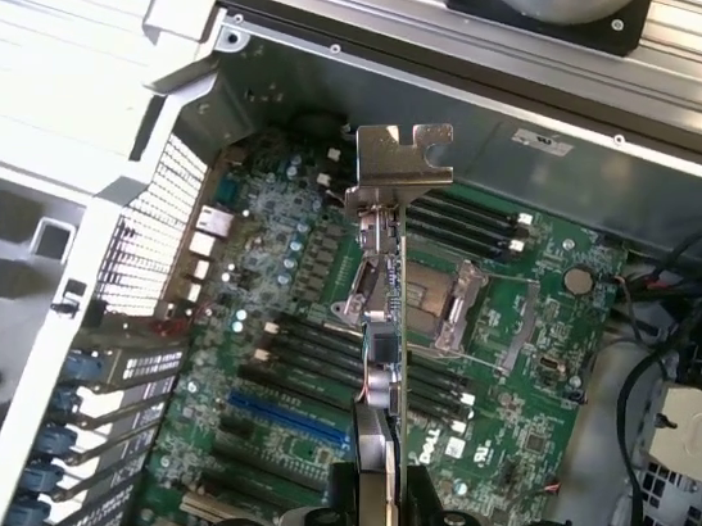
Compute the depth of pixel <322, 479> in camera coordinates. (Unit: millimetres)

Its depth is about 360 millimetres.

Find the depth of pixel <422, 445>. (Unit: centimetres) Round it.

It's 36 centimetres away.

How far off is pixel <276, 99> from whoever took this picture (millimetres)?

About 344 millimetres.

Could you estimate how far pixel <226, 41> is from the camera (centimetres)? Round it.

About 25 centimetres from the camera.

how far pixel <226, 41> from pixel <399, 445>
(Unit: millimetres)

Roughly 208 millimetres.

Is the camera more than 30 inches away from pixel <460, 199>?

no

